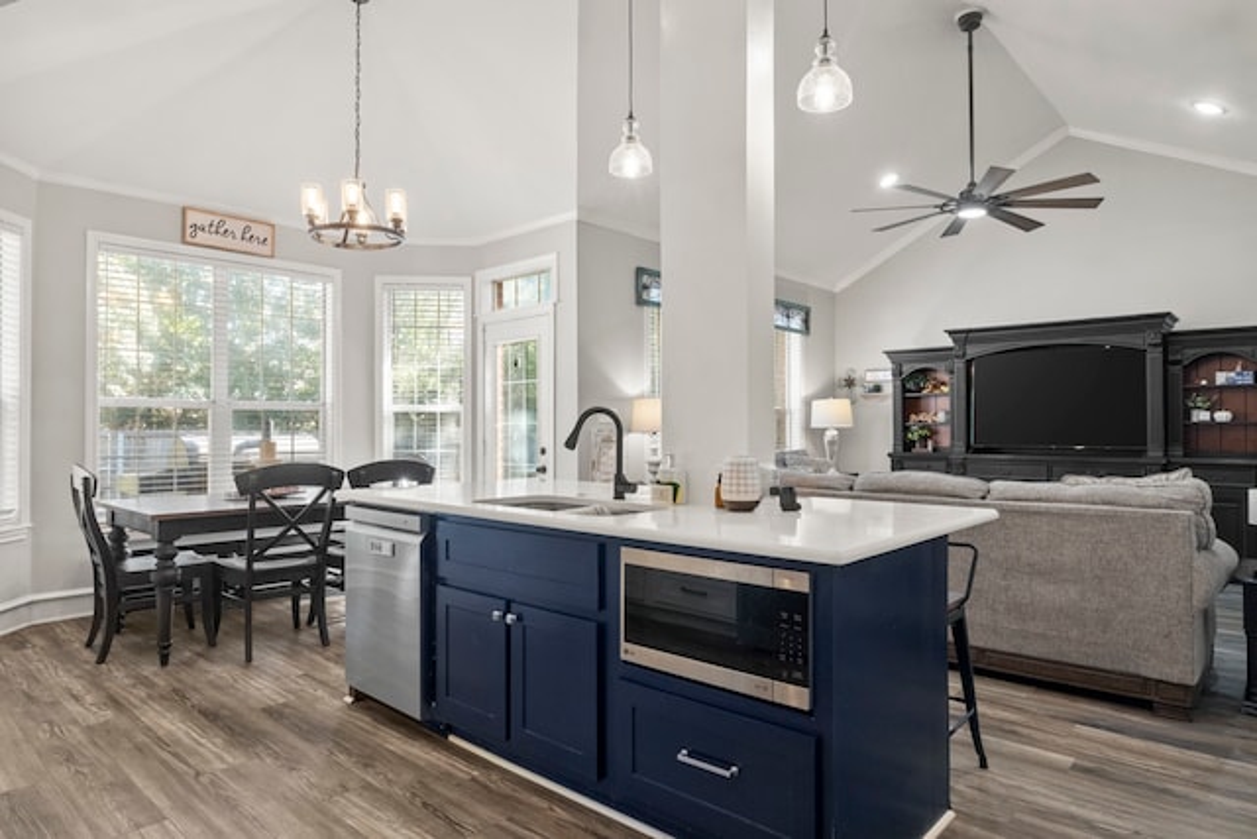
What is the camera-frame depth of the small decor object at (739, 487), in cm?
241.2
